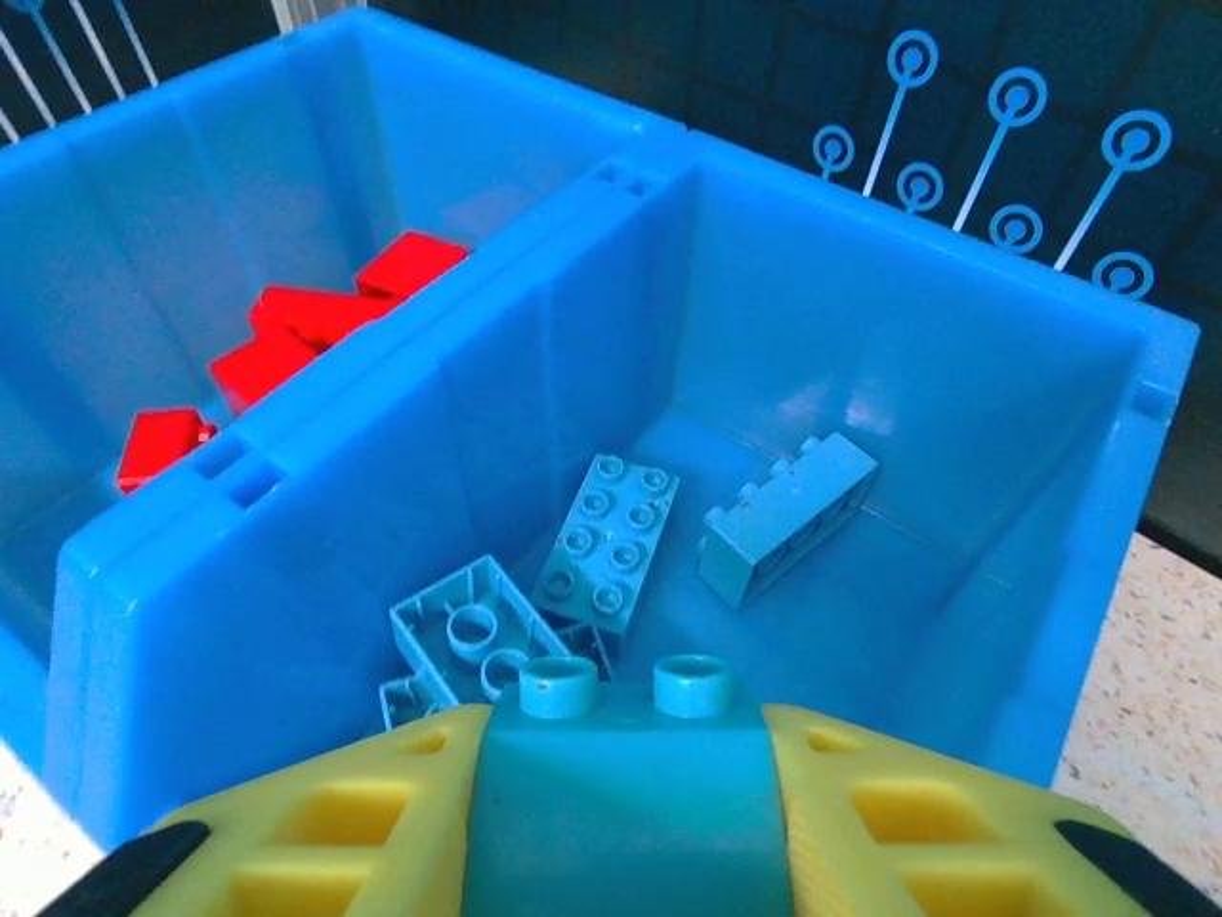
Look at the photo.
- In this photo, which edge of the small red lego at (167,434) faces toward the light blue lego at (778,520): right or left?
= right
- Is it true or false that the small red lego at (167,434) lies on the side of the blue brick at (468,629) opposite the left?
= false
